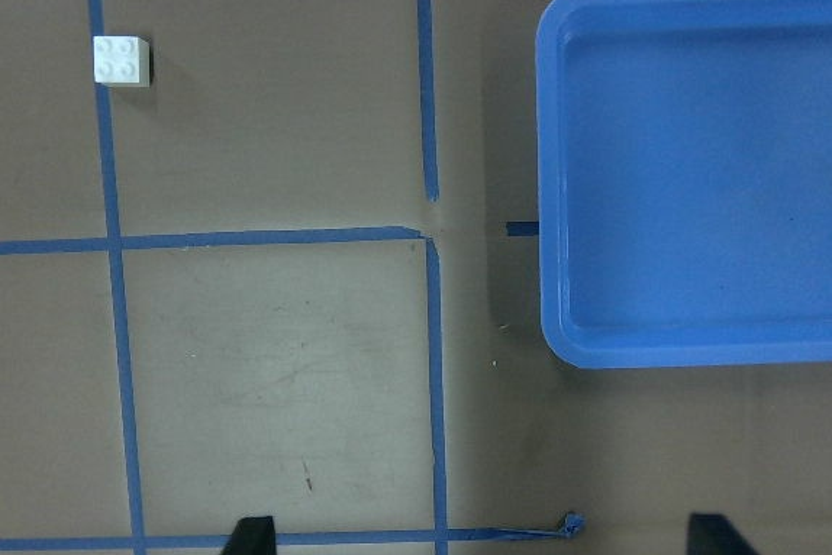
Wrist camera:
Question: If you read the photo like a line of Hebrew text, does the tray @ (716, 112) come before or after the middle?
Answer: before

Question: If you push the tray @ (716, 112) toward the centre of the photo, on which side of it are you, right or left?
Answer: right

Question: Hand placement for shoving the white block @ (121, 57) away from the gripper: right or left side of it, from the camera's view?
Answer: right

Question: When listing objects in order starting from the image's right edge, does the white block @ (121, 57) come before or after the gripper?
Answer: after

